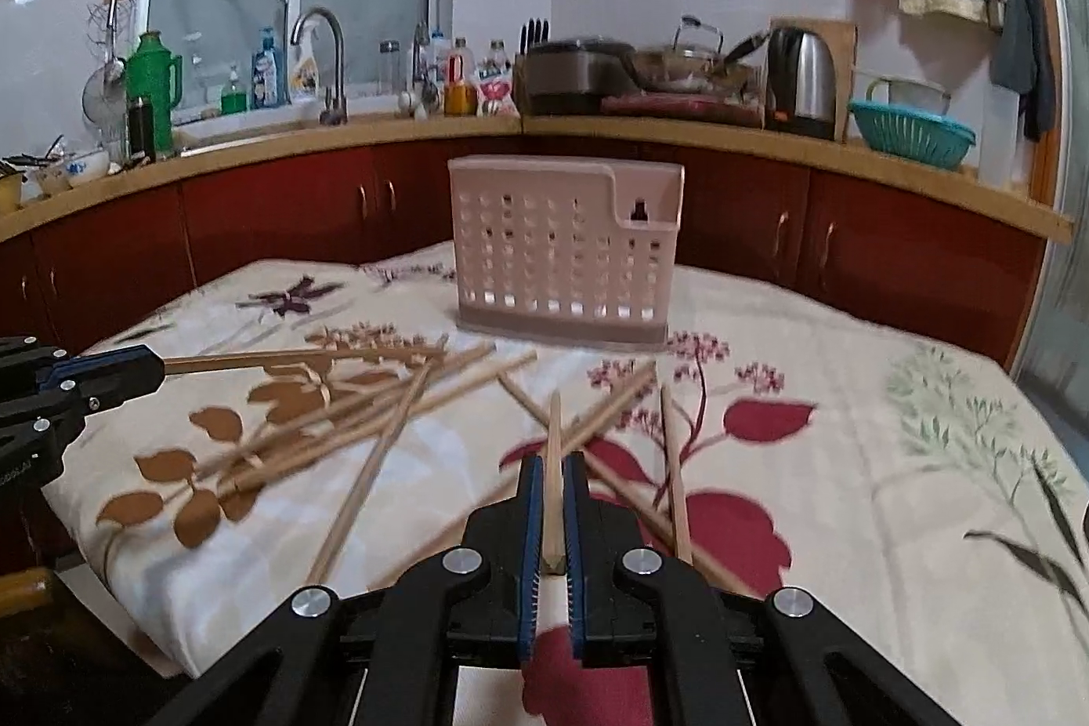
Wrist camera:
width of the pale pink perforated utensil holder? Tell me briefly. 18 cm, roughly.
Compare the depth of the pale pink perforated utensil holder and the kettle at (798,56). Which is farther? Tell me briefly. Farther: the kettle
